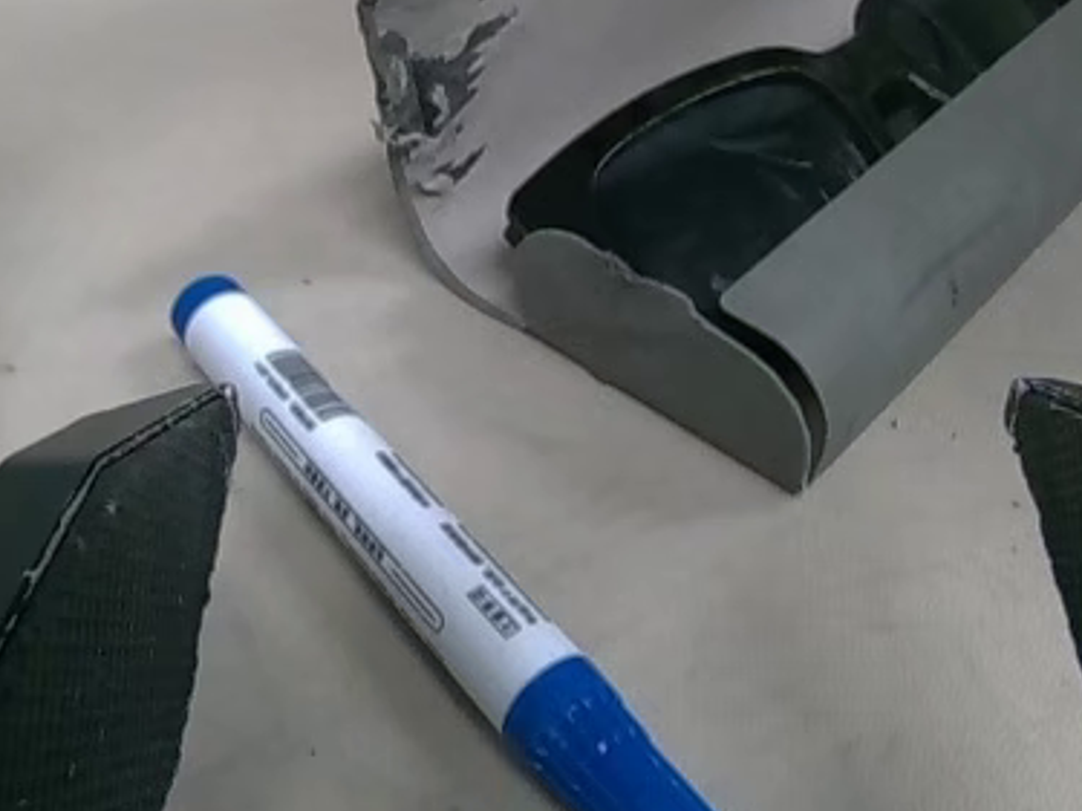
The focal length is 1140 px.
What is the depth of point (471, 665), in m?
0.138
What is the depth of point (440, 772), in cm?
14.1
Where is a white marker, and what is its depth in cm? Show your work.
Position in the image: (520, 671)
Edge pixels: (423, 640), (504, 570)
Span in the image = sqrt((504 - 423)**2 + (640 - 570)**2) = 107 px
True span ~ 1.3 cm
Distance = focal length * true span / span in the image = 1140 * 1.3 / 107 = 13.9 cm
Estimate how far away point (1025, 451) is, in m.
0.102
